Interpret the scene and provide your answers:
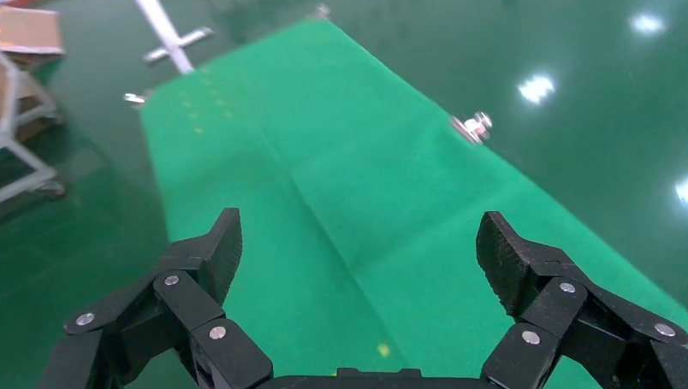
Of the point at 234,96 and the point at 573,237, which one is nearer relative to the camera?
the point at 573,237

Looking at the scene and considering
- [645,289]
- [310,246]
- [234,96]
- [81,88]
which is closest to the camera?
[645,289]

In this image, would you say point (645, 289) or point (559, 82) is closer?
point (645, 289)

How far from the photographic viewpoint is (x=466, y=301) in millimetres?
515

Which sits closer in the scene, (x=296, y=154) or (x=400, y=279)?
(x=400, y=279)

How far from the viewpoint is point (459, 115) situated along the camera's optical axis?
73.9 centimetres

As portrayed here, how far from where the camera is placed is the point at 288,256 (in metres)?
0.64

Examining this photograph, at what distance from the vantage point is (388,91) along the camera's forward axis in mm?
834

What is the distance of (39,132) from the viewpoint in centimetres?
232.7

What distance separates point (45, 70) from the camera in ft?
9.50

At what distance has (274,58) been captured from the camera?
1027mm

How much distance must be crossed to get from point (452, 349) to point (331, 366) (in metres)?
0.17

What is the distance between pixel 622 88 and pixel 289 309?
693 mm

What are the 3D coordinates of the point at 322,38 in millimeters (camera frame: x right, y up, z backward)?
(-60, 430, -1029)

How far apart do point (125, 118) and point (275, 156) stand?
184.2 cm

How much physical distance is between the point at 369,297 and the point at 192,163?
536 millimetres

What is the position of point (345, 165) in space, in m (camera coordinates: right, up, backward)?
(0.002, 0.057, -0.734)

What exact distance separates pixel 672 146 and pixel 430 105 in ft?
1.31

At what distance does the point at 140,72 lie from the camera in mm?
2486

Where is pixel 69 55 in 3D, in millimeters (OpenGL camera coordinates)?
(-2193, 1108, -2940)

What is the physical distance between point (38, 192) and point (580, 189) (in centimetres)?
242.9

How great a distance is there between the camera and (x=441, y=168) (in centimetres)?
66.6

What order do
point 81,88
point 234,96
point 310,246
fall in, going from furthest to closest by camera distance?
point 81,88 → point 234,96 → point 310,246
